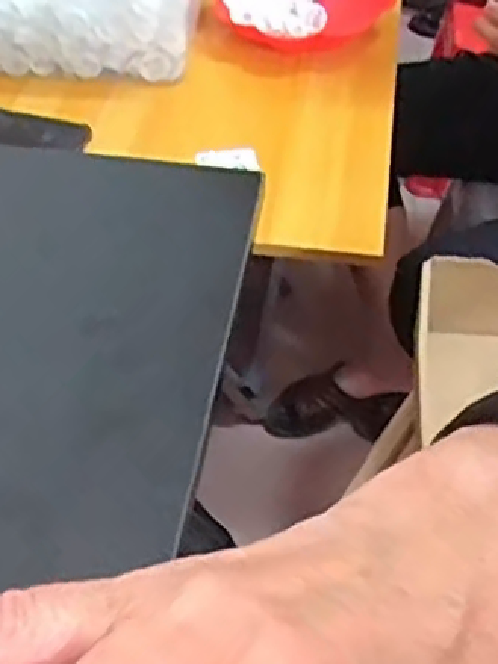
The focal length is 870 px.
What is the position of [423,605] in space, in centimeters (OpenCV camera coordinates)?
(3.4, 5.4, 17.6)

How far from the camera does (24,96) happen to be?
93.1 cm

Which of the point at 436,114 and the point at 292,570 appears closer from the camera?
the point at 292,570

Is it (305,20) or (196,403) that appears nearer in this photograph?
(196,403)

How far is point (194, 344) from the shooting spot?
388mm

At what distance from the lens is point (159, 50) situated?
0.92 meters

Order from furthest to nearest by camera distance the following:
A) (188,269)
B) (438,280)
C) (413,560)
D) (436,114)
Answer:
(436,114), (438,280), (188,269), (413,560)

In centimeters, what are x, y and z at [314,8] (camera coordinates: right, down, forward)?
(7.4, -37.4, 101.7)

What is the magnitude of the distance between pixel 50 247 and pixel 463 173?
827 millimetres

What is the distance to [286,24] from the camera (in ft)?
3.29

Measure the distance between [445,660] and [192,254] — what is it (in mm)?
287

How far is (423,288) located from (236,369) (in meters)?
0.54

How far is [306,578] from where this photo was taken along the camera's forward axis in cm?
17.1

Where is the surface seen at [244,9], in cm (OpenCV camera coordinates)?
(-0.6, -36.5, 99.2)

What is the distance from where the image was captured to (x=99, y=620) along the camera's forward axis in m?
0.17

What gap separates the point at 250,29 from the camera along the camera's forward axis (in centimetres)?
95.7

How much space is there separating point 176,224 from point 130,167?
5.1 cm

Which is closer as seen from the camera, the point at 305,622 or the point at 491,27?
the point at 305,622

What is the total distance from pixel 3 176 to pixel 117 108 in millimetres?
478

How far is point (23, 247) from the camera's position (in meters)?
0.46

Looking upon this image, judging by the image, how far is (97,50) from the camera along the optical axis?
3.050ft

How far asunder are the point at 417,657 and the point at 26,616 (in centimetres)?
7.4

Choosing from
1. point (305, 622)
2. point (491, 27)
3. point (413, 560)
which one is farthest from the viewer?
point (491, 27)
